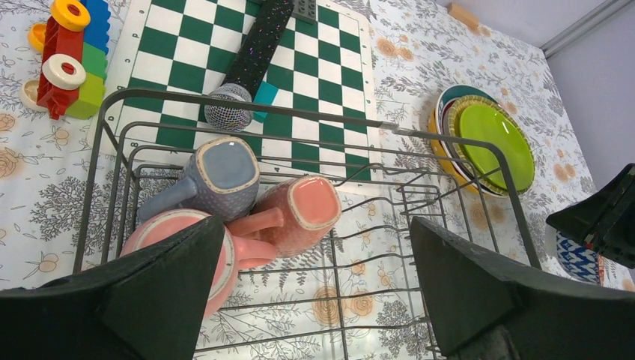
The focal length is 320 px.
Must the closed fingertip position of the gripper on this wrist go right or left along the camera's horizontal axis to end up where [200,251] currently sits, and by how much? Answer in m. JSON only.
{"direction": "left", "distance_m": 0.042}

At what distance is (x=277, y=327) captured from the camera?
12.35 inches

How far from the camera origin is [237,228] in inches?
10.02

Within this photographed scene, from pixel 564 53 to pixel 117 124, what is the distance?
96.2cm

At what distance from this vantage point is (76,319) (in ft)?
0.197

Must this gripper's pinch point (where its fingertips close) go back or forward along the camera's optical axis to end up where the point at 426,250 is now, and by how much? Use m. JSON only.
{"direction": "back", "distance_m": 0.024}

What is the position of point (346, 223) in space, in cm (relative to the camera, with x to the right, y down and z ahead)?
(3.3, 4.9, 38.9)

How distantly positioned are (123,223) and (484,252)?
27.3cm

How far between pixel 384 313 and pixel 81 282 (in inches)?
13.56

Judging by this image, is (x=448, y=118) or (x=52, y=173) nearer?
(x=52, y=173)

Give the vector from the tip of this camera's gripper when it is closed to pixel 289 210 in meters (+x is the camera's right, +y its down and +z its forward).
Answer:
(-0.020, 0.001, 0.093)

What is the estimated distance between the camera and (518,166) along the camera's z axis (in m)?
0.509

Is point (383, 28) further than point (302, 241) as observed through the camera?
Yes

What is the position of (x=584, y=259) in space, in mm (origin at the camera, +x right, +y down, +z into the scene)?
(322, 92, 386)

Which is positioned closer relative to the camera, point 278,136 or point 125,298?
point 125,298

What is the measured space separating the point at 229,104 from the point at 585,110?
834mm

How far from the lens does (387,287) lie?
38.0cm

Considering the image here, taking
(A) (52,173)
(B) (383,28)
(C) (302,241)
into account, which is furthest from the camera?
(B) (383,28)

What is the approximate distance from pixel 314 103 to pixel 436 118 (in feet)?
0.615

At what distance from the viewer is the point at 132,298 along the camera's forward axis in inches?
3.07

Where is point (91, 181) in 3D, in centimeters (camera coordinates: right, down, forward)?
(-13.9, -0.1, 19.5)

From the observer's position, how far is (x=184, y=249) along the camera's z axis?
0.107 metres

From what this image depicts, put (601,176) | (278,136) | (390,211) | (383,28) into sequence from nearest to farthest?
(278,136) → (390,211) → (383,28) → (601,176)

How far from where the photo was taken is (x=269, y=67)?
0.425 meters

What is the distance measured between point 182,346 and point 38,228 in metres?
0.247

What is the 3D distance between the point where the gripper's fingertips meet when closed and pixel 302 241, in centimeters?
11.5

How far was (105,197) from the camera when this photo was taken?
11.53 inches
